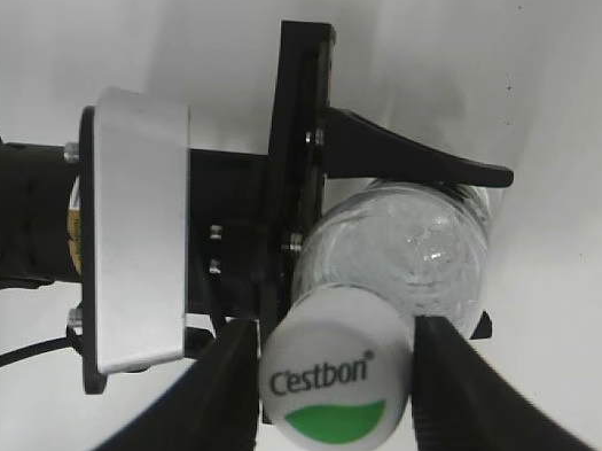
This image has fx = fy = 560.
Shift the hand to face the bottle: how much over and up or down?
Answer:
right 0.017 metres, up 0.003 metres
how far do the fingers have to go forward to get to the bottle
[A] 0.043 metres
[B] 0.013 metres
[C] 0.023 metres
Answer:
A
